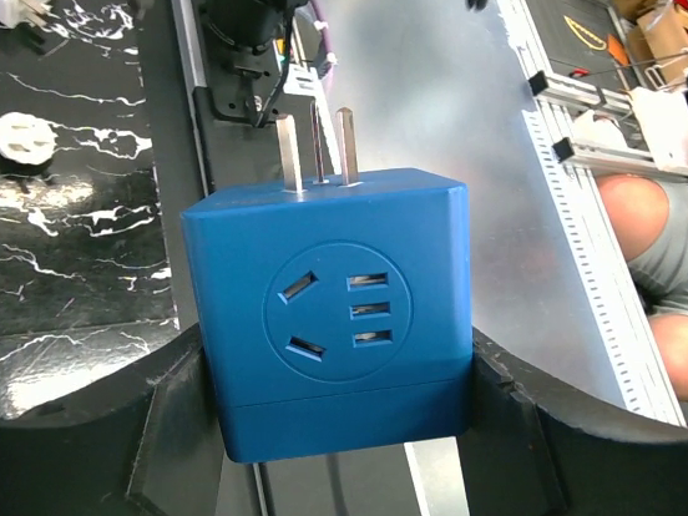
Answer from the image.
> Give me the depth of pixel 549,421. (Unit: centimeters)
The camera is 7.5 centimeters from pixel 549,421.
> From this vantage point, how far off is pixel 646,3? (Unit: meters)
Roughly 3.129 meters from the viewpoint.
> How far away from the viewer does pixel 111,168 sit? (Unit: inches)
14.0 inches, roughly.
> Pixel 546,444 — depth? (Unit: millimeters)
Around 76 millimeters.
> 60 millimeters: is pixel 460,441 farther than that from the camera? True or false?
true
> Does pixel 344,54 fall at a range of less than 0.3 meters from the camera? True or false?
false
